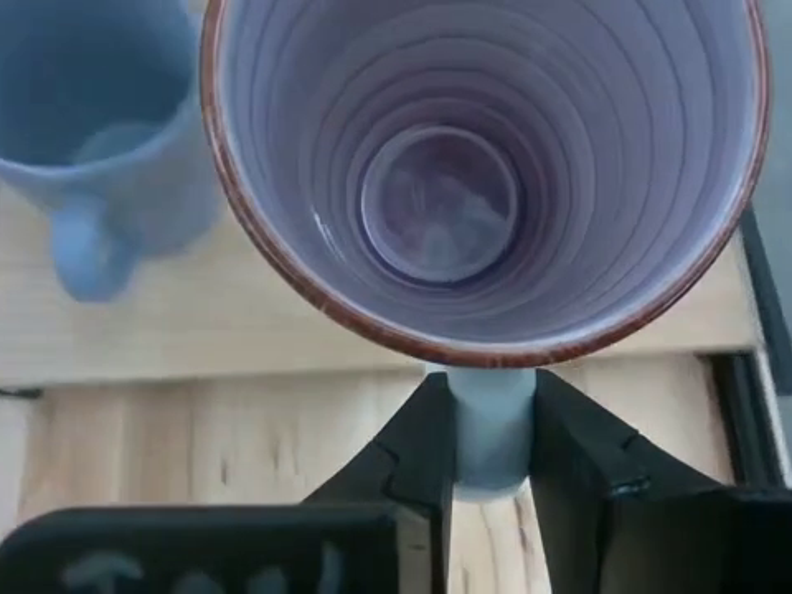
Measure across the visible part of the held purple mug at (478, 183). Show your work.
True size ≈ 7.6 cm
Endpoints: (223, 183), (753, 183)
Size in pixels = 753 - 223 = 530 px
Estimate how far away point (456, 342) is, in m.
0.078
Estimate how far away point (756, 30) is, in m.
0.077
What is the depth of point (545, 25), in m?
0.114
